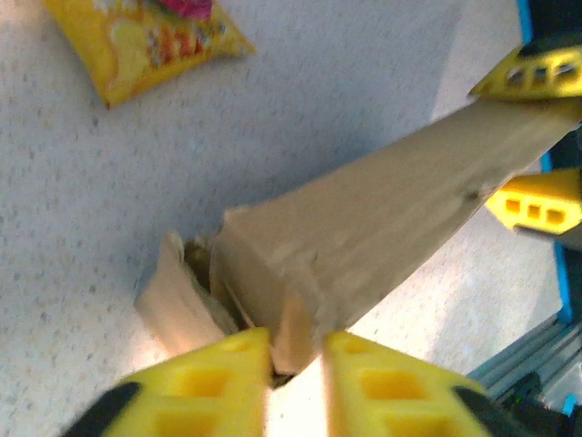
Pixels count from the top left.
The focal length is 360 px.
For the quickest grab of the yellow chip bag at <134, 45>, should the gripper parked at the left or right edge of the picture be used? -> Left.
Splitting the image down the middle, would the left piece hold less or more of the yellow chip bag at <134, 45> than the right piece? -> More.
